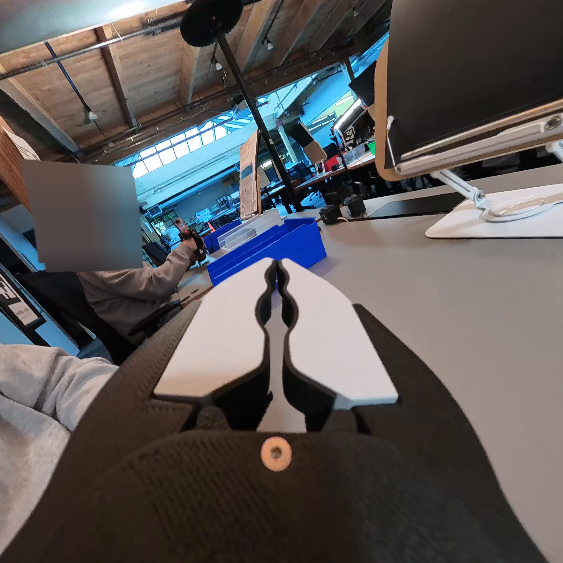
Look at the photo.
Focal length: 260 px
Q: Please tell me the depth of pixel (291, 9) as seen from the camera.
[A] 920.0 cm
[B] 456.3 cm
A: [B] 456.3 cm
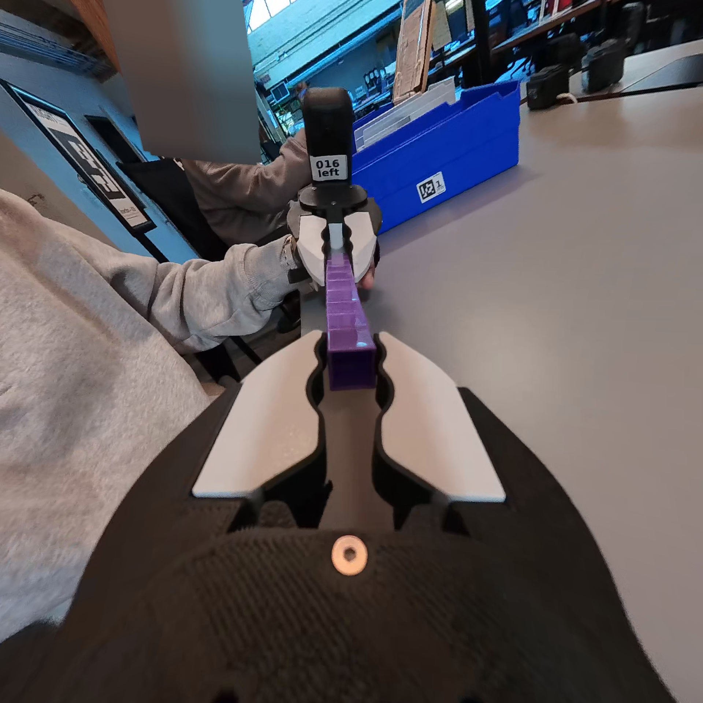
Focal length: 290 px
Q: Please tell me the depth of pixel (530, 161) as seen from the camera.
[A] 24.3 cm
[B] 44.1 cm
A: [B] 44.1 cm
